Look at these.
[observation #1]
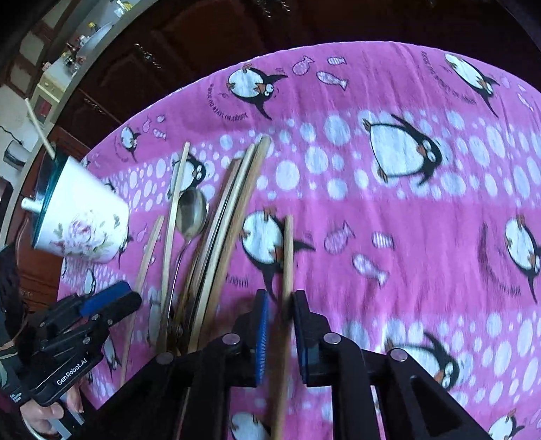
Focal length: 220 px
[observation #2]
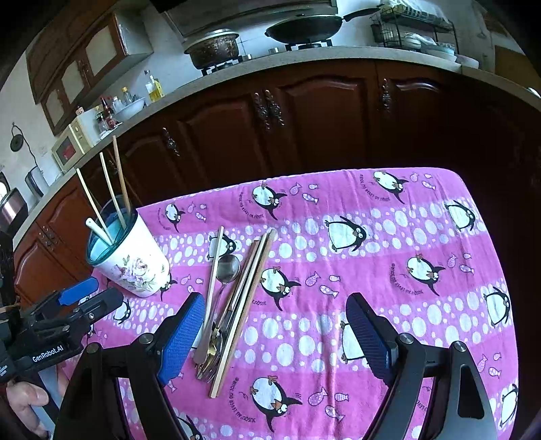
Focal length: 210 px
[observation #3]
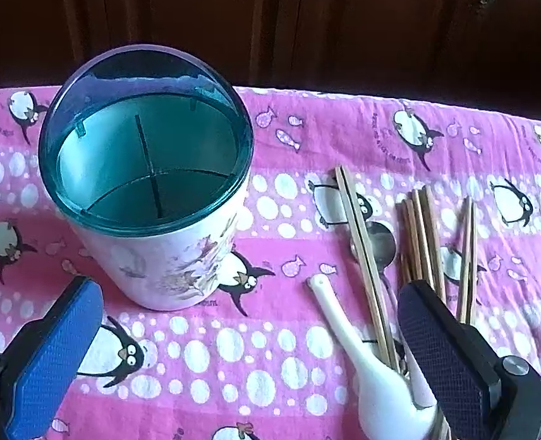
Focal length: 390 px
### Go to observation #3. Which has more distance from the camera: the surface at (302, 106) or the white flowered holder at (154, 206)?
The surface at (302, 106).

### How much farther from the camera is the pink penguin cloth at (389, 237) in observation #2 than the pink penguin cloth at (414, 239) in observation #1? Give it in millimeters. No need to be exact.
141 mm.

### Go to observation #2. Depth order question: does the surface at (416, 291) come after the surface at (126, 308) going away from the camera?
Nope.

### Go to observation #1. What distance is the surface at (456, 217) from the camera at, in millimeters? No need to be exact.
Roughly 100 mm.

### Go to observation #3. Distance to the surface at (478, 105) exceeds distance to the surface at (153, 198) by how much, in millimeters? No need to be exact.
Roughly 697 mm.

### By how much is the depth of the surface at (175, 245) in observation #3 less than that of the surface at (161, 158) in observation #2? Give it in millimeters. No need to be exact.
594 mm.

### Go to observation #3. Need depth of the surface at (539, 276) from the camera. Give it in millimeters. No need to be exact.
Roughly 310 mm.

